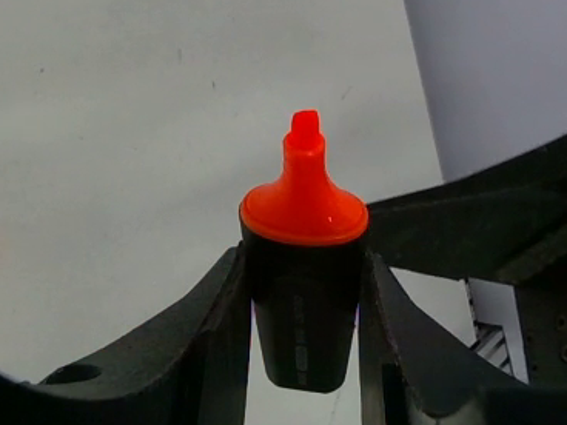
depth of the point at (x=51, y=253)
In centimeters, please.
40.2 cm
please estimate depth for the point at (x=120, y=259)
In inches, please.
17.0 in
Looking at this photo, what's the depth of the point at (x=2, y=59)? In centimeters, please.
38.1 cm
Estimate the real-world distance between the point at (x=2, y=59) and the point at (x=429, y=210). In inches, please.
12.5 in
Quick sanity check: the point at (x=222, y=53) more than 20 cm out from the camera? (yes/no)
yes
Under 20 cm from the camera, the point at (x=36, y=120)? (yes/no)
no
